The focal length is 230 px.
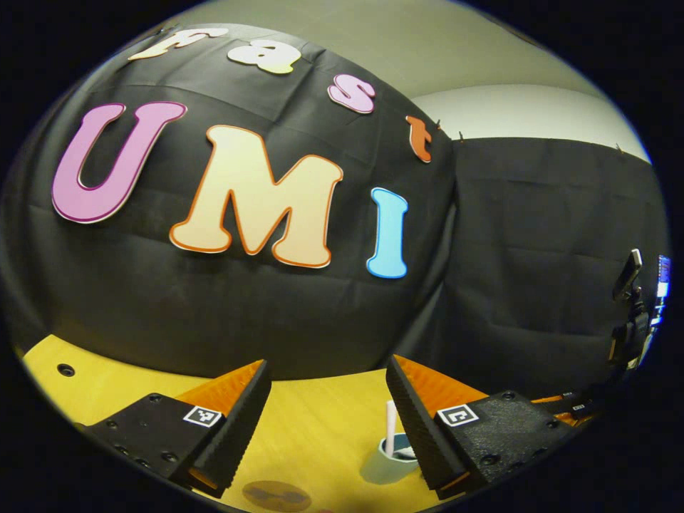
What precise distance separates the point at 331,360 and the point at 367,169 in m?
0.679

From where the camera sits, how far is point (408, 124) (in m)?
0.774

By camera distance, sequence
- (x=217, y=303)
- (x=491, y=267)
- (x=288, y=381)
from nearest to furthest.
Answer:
(x=217, y=303), (x=288, y=381), (x=491, y=267)

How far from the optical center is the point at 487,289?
2.564 feet

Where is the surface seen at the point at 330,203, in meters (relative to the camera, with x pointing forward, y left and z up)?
(0.579, 0.028, 0.157)

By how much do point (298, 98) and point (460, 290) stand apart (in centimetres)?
98.2

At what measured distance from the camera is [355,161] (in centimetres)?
61.6

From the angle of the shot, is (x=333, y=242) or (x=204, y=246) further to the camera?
(x=333, y=242)

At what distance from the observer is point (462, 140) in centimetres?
97.4

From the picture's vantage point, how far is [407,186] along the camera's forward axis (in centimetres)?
76.9

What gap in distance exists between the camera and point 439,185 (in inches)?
34.90

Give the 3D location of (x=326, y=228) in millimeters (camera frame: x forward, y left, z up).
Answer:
(573, 39, 81)

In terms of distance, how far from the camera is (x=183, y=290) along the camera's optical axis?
0.386 metres

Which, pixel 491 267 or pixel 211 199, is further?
pixel 491 267

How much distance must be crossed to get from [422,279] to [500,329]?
413 mm

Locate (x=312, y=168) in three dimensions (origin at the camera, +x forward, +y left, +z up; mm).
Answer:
(531, 72, 252)

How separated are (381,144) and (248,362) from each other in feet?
2.792

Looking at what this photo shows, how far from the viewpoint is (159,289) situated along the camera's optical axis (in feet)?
1.156

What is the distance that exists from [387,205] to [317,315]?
1.440 ft

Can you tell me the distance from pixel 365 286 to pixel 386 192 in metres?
0.341

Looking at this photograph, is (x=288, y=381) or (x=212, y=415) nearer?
(x=212, y=415)

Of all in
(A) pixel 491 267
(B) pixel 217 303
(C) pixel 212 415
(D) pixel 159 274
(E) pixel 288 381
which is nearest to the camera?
(C) pixel 212 415

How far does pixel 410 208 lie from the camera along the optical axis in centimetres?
77.3
